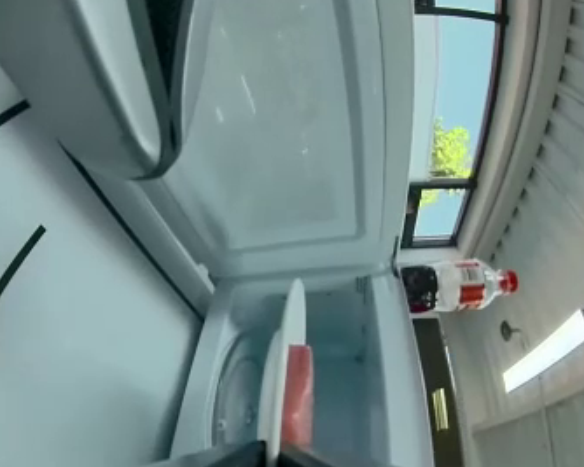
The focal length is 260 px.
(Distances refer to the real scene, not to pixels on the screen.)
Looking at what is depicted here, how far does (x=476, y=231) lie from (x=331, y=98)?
3542 millimetres

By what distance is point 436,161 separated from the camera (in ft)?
9.054

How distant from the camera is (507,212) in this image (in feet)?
8.569

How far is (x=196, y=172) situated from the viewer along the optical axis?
0.758ft

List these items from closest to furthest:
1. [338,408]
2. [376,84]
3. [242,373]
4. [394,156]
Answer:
[376,84] < [394,156] < [242,373] < [338,408]

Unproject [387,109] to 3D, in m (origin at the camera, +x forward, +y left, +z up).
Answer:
(0.191, -0.068, 0.092)

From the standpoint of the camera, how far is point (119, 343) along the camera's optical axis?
17.7cm

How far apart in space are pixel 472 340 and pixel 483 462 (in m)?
1.774

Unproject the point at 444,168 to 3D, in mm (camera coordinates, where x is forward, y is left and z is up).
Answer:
(2799, -1660, 773)

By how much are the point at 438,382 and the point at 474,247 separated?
3.629 metres

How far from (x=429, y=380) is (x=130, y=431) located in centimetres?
29.4

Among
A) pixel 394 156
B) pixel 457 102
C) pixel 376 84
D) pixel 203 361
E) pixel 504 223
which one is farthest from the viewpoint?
pixel 504 223

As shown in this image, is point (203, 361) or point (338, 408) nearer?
point (203, 361)

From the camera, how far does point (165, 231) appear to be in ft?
0.866

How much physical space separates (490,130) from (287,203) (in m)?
3.131

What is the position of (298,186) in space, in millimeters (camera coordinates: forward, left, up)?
(248, -6, 43)

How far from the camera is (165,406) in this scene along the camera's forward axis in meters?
0.205

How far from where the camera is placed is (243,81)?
0.185 metres

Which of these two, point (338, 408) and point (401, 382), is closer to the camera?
point (401, 382)

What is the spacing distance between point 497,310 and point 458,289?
3.639 metres

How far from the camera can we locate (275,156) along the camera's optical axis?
0.745 feet

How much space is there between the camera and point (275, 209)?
10.49 inches
